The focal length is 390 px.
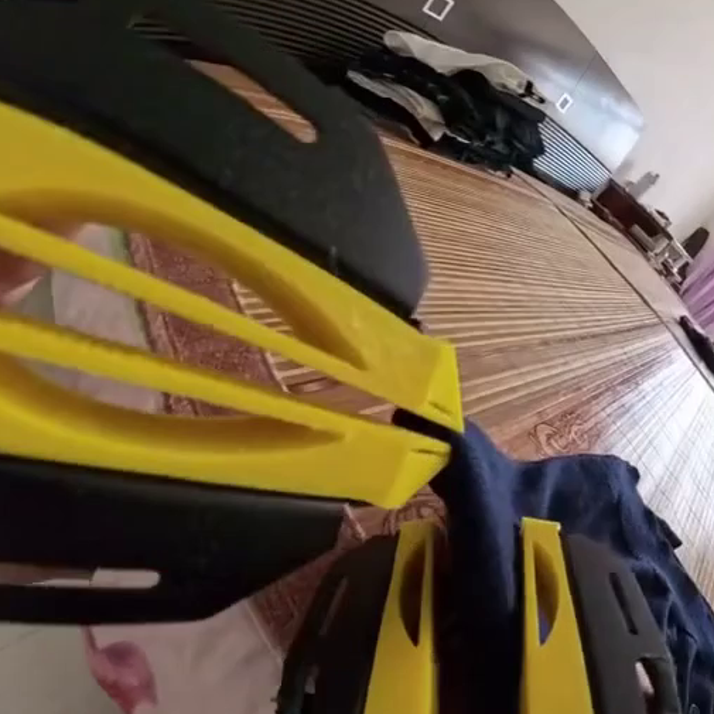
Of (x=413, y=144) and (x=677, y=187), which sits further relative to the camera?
(x=677, y=187)

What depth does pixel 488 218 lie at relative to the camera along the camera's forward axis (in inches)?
28.34

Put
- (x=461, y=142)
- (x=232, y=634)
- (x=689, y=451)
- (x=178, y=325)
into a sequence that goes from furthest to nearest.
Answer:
(x=461, y=142)
(x=689, y=451)
(x=178, y=325)
(x=232, y=634)

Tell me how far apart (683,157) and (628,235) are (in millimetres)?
1020

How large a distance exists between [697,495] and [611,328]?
360 millimetres

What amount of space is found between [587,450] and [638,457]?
0.117m

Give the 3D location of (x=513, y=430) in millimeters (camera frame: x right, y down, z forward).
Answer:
(140, 63, 333)

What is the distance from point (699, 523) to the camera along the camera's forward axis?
0.366 metres

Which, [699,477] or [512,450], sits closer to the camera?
[512,450]

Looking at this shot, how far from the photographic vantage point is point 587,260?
90.9 cm

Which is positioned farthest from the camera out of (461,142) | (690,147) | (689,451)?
(690,147)

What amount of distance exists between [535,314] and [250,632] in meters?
0.509

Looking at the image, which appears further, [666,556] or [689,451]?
[689,451]

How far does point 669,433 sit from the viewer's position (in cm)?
49.6

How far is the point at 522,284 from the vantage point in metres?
0.577

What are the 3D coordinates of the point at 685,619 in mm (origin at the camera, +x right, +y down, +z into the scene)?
(286, 224, 211)

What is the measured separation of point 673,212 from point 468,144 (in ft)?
10.237

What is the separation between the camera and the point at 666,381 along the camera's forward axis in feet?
2.122

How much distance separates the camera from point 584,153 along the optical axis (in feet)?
5.825

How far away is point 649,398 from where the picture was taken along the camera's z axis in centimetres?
54.3

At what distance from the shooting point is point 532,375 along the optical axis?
0.414 metres

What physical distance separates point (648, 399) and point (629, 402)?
0.087m

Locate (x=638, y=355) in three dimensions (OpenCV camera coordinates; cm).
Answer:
(53.1, -3.3, 64.3)
